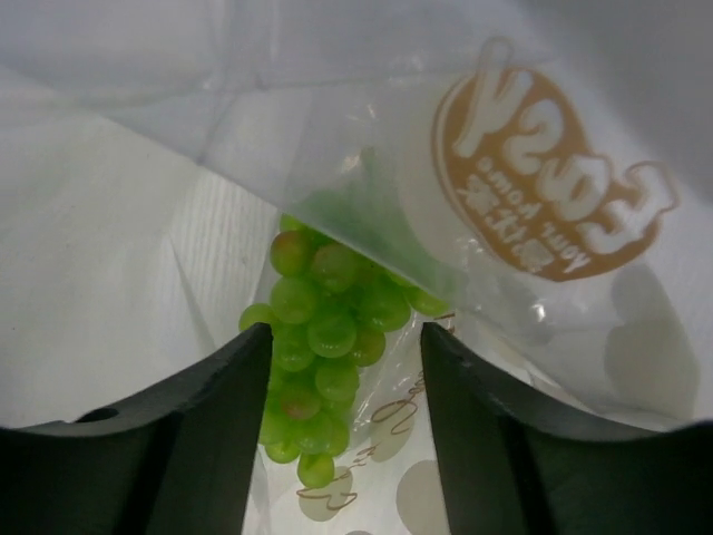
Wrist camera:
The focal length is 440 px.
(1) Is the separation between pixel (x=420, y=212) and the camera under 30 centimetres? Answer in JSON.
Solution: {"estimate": true}
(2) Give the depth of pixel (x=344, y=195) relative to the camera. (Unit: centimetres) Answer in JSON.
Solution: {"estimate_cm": 17.8}
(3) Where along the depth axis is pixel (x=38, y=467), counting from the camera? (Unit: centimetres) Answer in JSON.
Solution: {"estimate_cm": 4.3}
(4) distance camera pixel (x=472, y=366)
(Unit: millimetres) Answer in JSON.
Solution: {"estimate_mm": 103}
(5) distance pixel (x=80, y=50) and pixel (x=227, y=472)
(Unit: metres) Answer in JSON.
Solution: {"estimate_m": 0.195}
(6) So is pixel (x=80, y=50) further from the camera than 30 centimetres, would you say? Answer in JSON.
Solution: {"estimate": false}
